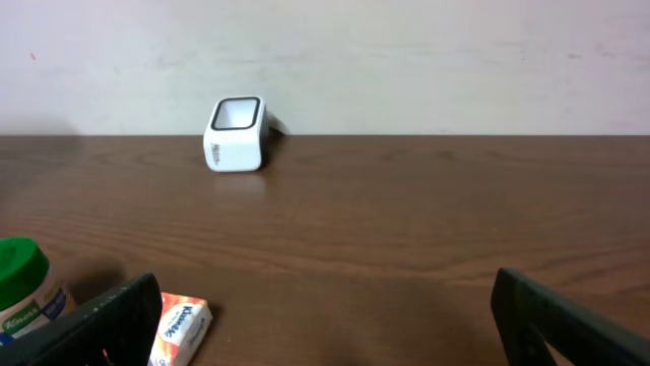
[request] Going 71 mm along the direction the fingers point: short of the round jar near column 37, row 301 still? Return JSON.
[reply] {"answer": true}
[request] Compute the lateral displacement of the round jar near column 37, row 301 from the center of the fingertips. (in mm) Return JSON. Positive means right.
[reply] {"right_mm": -215}
